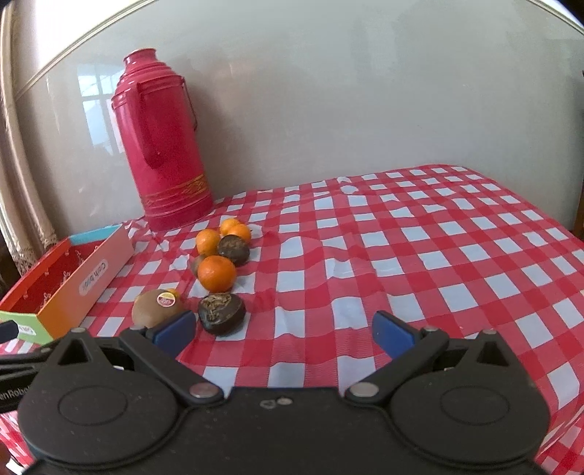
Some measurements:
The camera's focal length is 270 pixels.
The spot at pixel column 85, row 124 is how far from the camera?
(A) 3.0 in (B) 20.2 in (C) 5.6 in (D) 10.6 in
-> (B)
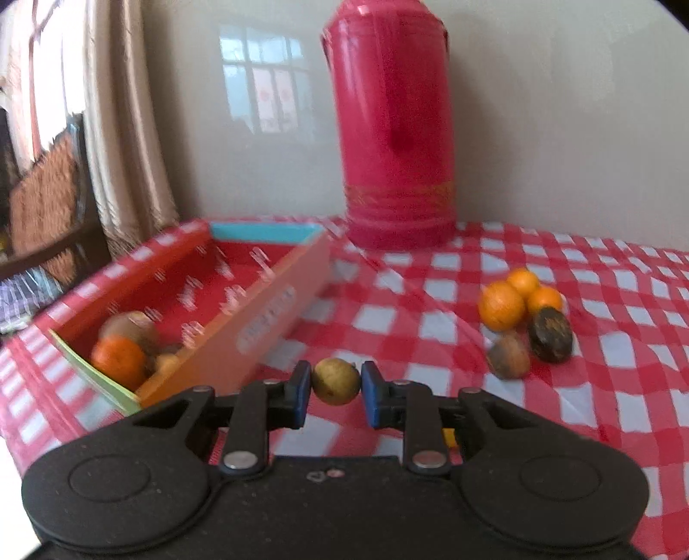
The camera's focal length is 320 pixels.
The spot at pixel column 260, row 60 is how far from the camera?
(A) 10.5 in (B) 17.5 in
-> (B)
